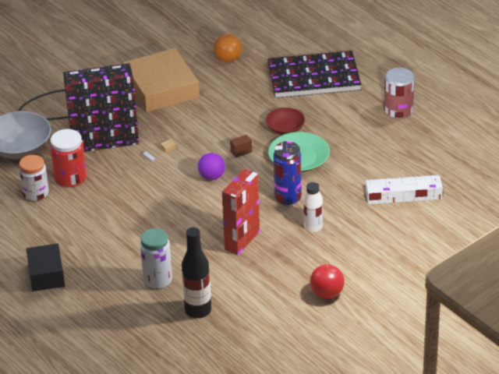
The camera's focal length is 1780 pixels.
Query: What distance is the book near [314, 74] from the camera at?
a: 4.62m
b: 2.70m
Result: a
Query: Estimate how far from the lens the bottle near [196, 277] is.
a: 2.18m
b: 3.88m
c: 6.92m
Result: b
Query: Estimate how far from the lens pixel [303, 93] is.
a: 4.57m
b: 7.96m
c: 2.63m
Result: a
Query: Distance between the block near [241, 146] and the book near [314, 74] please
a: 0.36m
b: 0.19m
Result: a
